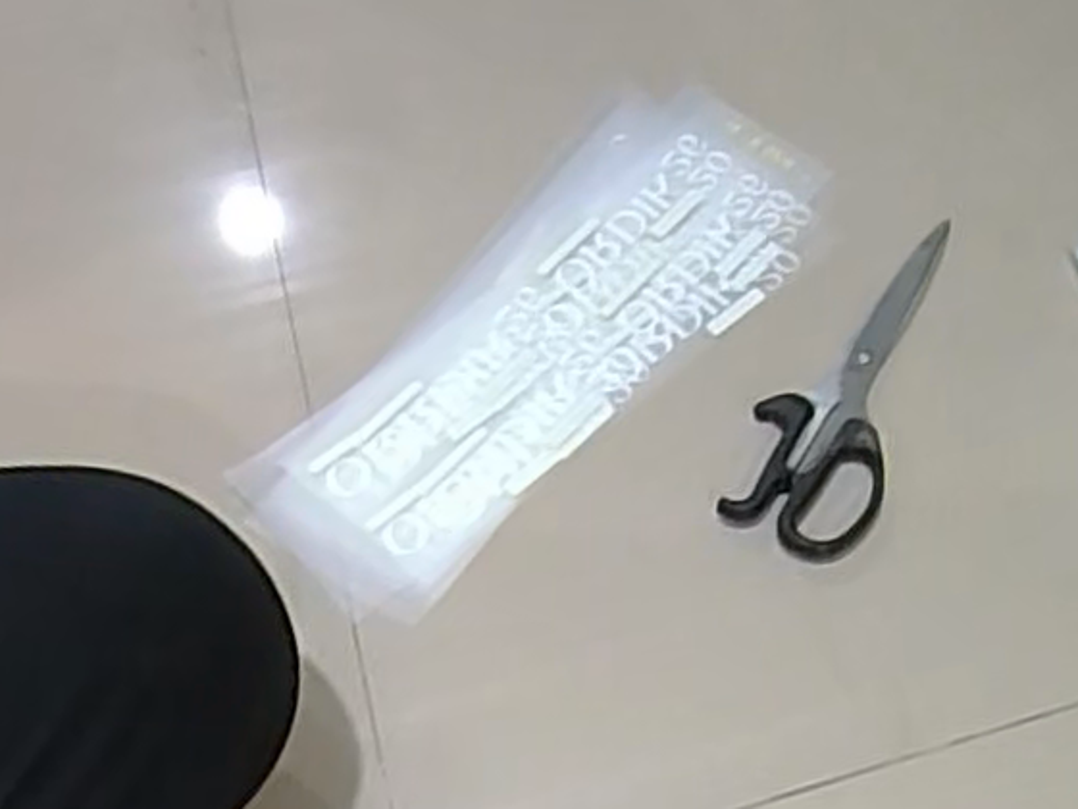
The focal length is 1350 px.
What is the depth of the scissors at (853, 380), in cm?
61.2
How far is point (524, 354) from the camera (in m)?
0.634
